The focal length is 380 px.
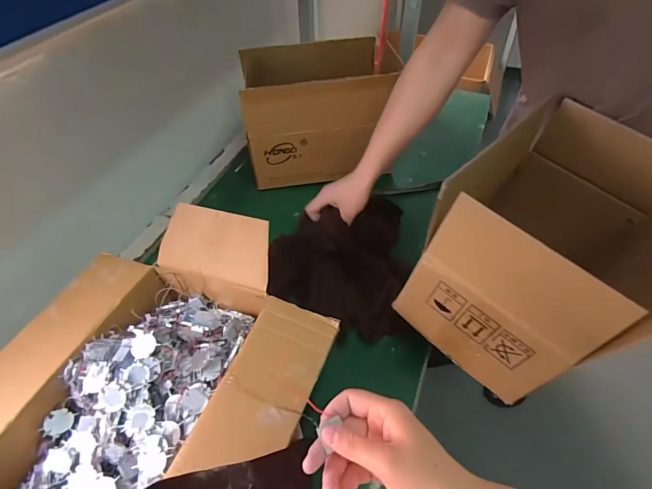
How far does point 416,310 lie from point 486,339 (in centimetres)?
11.2

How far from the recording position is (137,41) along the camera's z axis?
85.0 cm

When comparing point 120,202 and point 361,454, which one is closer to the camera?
point 361,454

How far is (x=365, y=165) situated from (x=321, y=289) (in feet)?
0.809

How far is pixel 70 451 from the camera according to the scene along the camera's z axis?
19.20 inches

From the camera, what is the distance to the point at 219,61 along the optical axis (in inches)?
40.91

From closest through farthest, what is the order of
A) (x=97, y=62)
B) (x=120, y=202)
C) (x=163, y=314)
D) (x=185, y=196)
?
(x=163, y=314), (x=97, y=62), (x=120, y=202), (x=185, y=196)

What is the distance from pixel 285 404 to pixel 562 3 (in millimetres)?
646

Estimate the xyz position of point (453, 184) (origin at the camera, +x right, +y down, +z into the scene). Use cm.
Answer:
(14.6, -6.8, 44.0)

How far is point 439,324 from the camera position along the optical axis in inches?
22.14

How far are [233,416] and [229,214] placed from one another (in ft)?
0.946

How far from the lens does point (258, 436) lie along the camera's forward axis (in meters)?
0.453

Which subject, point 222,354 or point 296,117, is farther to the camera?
point 296,117

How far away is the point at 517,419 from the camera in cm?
147.2

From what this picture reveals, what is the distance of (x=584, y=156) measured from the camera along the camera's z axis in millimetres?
639

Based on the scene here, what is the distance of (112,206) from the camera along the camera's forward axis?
0.873 meters

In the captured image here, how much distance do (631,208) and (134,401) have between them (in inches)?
31.21

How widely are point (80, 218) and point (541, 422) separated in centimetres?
160.2

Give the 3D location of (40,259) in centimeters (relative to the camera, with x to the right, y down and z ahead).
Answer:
(-57.0, 3.0, 76.6)

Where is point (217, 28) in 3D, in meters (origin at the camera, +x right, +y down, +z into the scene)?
(-0.284, -0.564, 1.000)

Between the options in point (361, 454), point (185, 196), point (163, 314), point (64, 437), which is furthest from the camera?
point (185, 196)

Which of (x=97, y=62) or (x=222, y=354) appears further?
(x=97, y=62)

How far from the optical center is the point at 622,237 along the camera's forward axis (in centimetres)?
64.9
